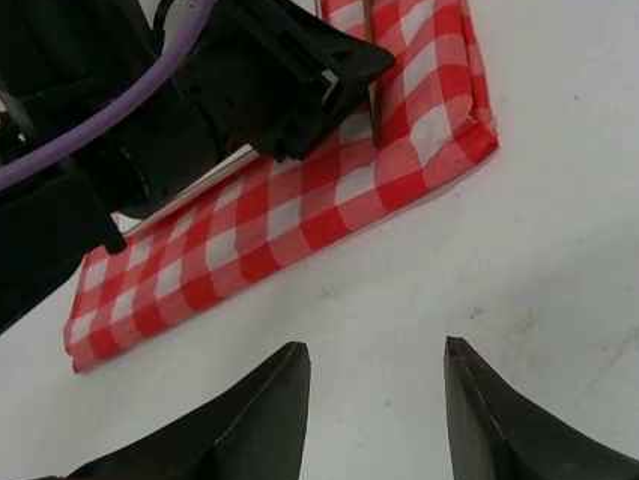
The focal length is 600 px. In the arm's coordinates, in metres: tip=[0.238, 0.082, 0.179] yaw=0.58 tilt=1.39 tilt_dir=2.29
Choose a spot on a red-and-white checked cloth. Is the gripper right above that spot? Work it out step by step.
Red-and-white checked cloth: at (275, 214)
Going straight down, the gripper lands at: (599, 449)
Error right in the picture ≈ -0.196 m
Error up in the picture ≈ 0.183 m
Picture right, in the arm's axes = (cos(yaw), sin(yaw)) = (cos(0.58), sin(0.58)) = (0.836, 0.548)
Picture up, in the arm's axes = (-sin(yaw), cos(yaw)) = (-0.548, 0.836)
Move = error right * picture right + error up * picture up = -0.196 * (0.836, 0.548) + 0.183 * (-0.548, 0.836) = (-0.264, 0.046) m
Target = tip + move = (0.238, 0.082) + (-0.264, 0.046) = (-0.026, 0.128) m
Distance to move = sqrt((-0.264)^2 + 0.046^2) = 0.268 m
Lined up (within 0.02 m)? 0.268 >= 0.02, so no
